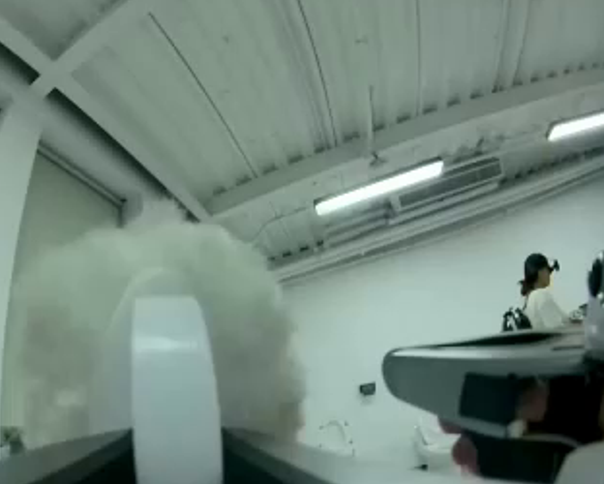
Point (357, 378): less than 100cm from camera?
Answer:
Nope
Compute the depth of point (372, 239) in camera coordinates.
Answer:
About 339cm.
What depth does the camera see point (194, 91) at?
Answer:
It's roughly 166cm from the lens.
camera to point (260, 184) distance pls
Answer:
Point (260, 184) sits about 253cm away.
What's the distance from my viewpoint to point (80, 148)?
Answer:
It's about 131cm away.
